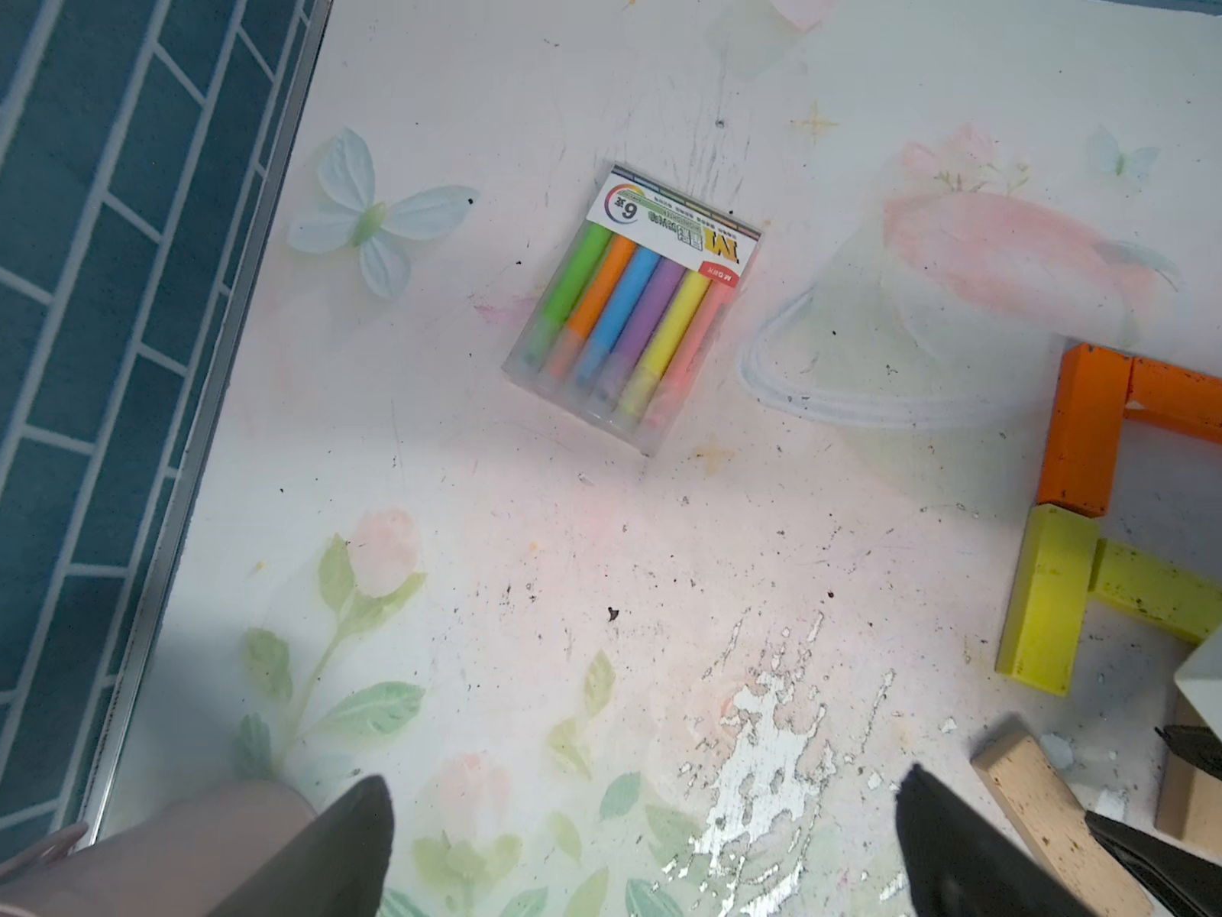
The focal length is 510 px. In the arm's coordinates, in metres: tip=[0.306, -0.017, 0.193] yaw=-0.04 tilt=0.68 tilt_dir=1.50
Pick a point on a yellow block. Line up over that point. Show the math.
Yellow block: pixel (1054, 568)
Spot straight below the gripper: (637, 662)
Offset right in the image ≈ 0.221 m
Offset up in the image ≈ 0.045 m
Image right, in the arm's axes = (cos(yaw), sin(yaw)) = (cos(-0.04), sin(-0.04)) = (0.999, -0.040)
Image up, in the arm's axes = (-sin(yaw), cos(yaw)) = (0.040, 0.999)
Move = offset right × image right + offset up × image up = 0.221 × (0.999, -0.040) + 0.045 × (0.040, 0.999) = (0.223, 0.036) m
New position = tip + move = (0.306, -0.017) + (0.223, 0.036) = (0.529, 0.019) m
Distance to move = √(0.223² + 0.036²) = 0.226 m
Lined up before moving (within 0.02 m)? 0.226 ≥ 0.02, so no
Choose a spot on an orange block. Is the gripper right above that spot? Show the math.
Orange block: pixel (1212, 409)
Spot straight below the gripper: (637, 662)
Offset right in the image ≈ 0.323 m
Offset up in the image ≈ 0.127 m
Image right, in the arm's axes = (cos(yaw), sin(yaw)) = (cos(-0.04), sin(-0.04)) = (0.999, -0.040)
Image up, in the arm's axes = (-sin(yaw), cos(yaw)) = (0.040, 0.999)
Move = offset right × image right + offset up × image up = 0.323 × (0.999, -0.040) + 0.127 × (0.040, 0.999) = (0.328, 0.114) m
New position = tip + move = (0.306, -0.017) + (0.328, 0.114) = (0.634, 0.097) m
Distance to move = √(0.328² + 0.114²) = 0.347 m
Lined up (within 0.02 m)? 0.347 ≥ 0.02, so no
